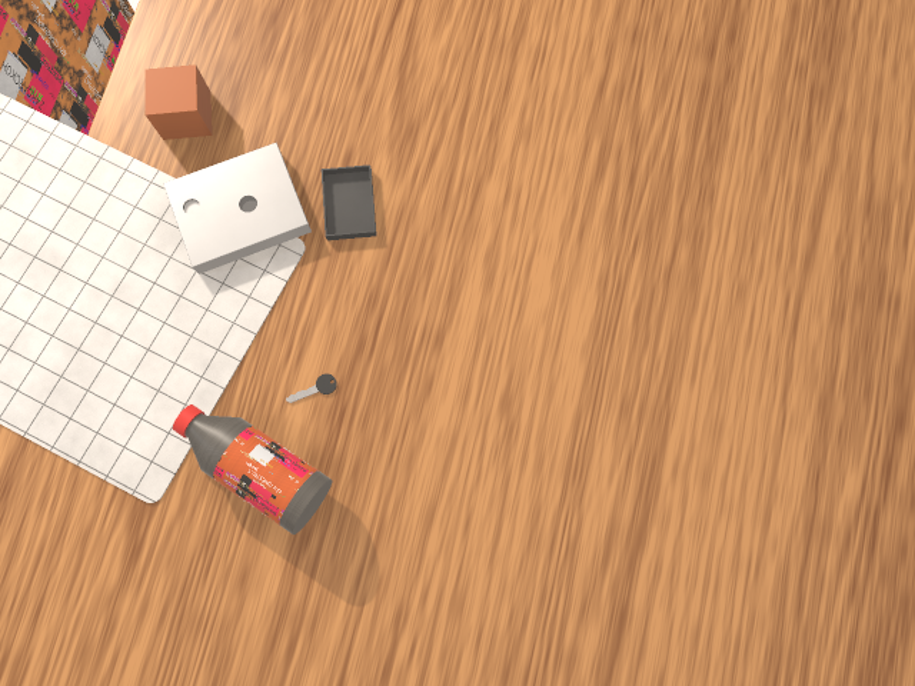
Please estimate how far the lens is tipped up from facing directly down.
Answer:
14°
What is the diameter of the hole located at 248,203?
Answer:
1.9 centimetres
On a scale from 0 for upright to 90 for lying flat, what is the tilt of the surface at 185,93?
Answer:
90°
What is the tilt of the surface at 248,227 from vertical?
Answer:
90°
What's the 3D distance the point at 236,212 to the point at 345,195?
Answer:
11.5 centimetres
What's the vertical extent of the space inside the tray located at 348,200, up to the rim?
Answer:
1.1 centimetres
